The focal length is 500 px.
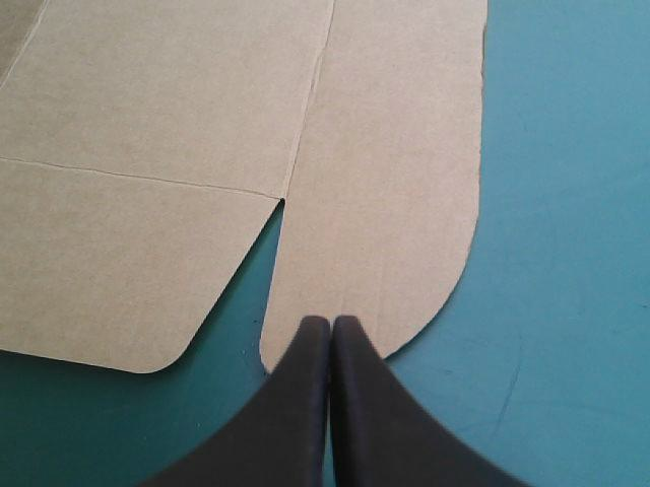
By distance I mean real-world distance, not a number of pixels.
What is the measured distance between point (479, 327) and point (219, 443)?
0.18 metres

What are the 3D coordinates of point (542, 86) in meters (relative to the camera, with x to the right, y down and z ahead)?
(0.121, -0.074, 0.281)

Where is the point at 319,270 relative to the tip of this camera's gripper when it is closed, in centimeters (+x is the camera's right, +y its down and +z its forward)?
(-0.4, -0.8, 12.1)

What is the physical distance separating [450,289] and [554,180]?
8.1cm

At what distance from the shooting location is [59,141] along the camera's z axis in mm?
284

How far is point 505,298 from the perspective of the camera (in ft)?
0.76

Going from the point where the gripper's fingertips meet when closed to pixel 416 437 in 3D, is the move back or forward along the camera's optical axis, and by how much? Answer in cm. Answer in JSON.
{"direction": "back", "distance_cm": 5.1}

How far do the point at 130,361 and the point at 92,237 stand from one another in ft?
0.22

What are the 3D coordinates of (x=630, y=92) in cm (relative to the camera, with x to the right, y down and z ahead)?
(16.6, -6.9, 27.4)

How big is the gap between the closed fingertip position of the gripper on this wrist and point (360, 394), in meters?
0.04

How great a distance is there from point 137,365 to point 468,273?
158 millimetres

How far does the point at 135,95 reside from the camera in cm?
29.5

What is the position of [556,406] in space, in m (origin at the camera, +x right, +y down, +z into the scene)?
(0.096, 0.077, 0.210)

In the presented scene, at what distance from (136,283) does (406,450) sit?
0.20 metres

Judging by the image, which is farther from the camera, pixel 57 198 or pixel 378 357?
pixel 57 198

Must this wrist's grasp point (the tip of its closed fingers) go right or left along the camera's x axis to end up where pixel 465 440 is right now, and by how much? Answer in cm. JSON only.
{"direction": "right", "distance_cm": 5.7}

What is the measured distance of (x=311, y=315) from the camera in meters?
0.23

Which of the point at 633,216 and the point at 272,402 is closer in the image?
the point at 272,402

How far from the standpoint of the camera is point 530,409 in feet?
0.69

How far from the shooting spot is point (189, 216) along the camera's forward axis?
257 mm

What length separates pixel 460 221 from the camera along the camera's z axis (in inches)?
9.82

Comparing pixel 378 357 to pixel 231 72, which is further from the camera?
pixel 231 72

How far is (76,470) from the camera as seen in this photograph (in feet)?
0.70

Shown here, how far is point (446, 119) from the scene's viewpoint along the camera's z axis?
0.28 m

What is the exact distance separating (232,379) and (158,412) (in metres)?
0.03
